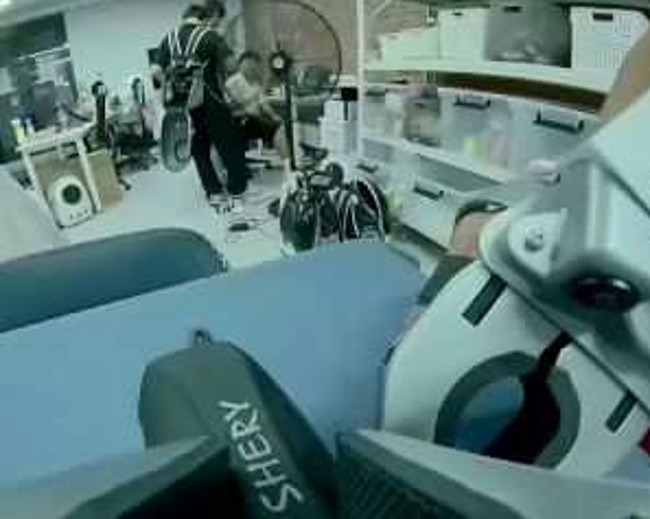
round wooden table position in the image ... Not in the image
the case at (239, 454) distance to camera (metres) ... 0.100
